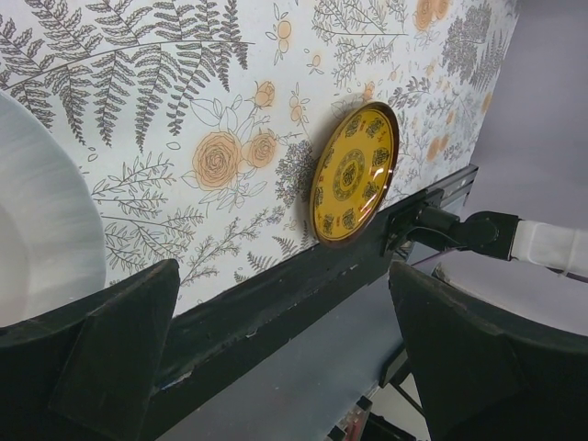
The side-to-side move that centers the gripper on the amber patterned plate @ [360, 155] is 8 cm right.
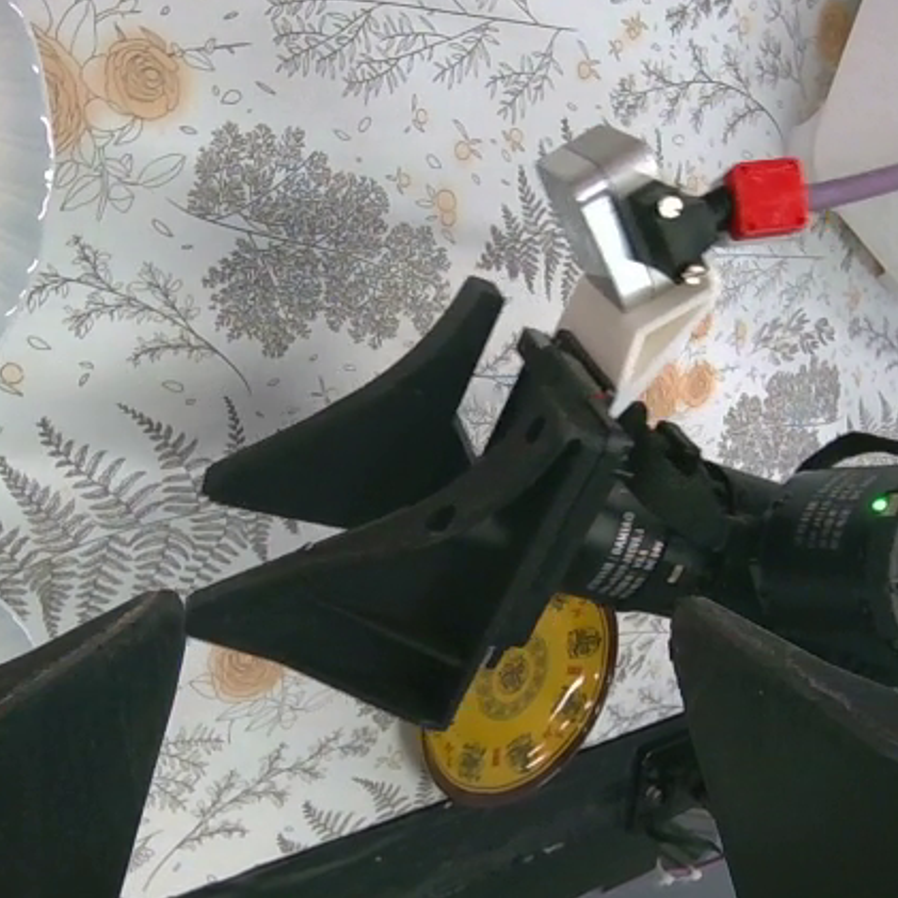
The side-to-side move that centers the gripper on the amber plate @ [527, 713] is 6 cm right.
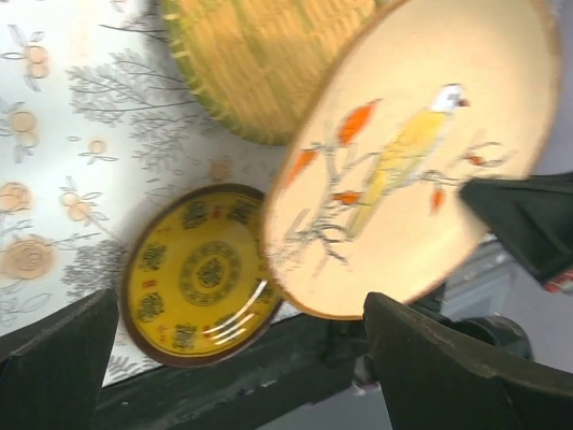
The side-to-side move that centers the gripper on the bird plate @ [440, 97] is 11 cm right.
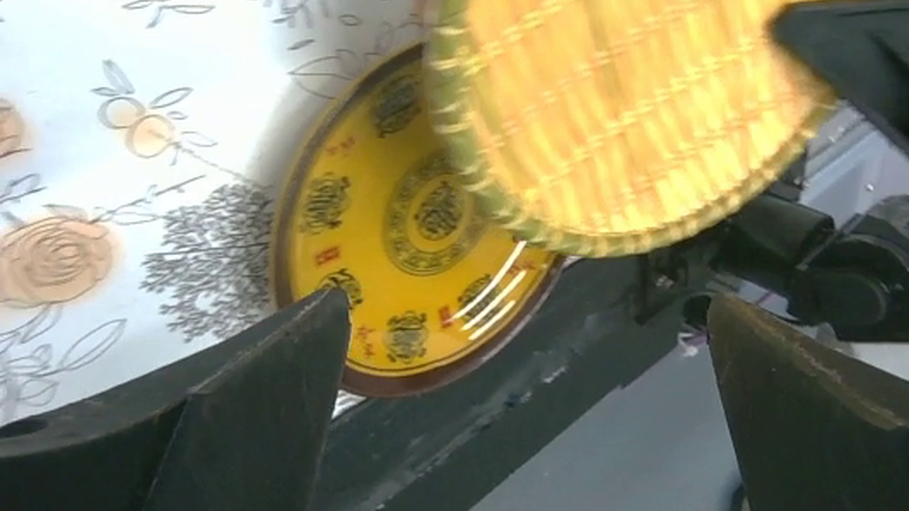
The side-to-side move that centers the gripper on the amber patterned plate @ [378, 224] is 6 cm left.
